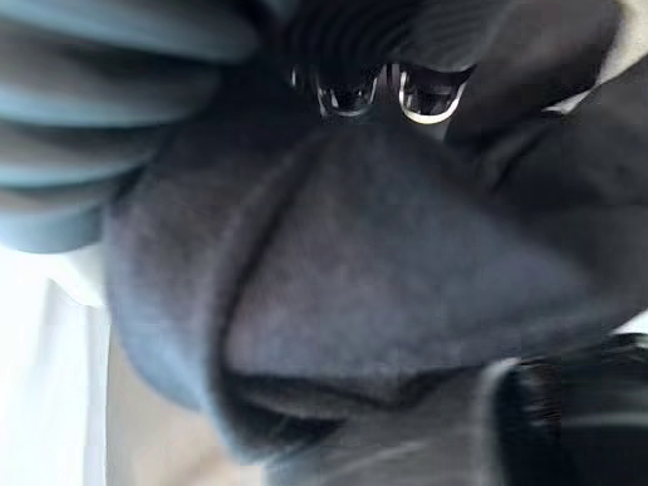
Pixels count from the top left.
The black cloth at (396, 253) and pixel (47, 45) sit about 2 inches from each other.
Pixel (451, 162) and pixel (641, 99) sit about 3 inches from each other.
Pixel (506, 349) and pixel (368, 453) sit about 1 inch from each other.
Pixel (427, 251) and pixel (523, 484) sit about 2 inches from each other.
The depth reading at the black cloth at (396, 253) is 2 inches.
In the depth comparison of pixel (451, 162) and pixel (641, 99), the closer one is pixel (451, 162).
